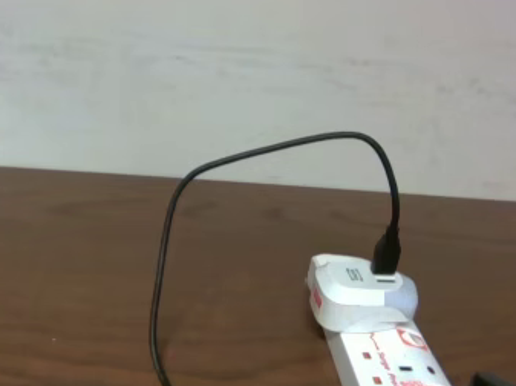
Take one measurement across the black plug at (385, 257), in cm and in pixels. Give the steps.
Real size: about 3.4 cm
Endpoints: (382, 275), (392, 227)
Size in pixels = sqrt((392 - 382)^2 + (275 - 227)^2) = 49 px
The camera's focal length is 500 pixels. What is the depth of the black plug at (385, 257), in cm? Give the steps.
Distance = focal length * real size / size in pixels = 500 * 3.4 / 49 = 34.7 cm
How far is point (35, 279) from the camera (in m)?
0.412
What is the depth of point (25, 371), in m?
0.324
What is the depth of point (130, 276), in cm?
42.4
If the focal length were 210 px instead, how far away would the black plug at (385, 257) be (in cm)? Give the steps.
Distance = focal length * real size / size in pixels = 210 * 3.4 / 49 = 14.6 cm
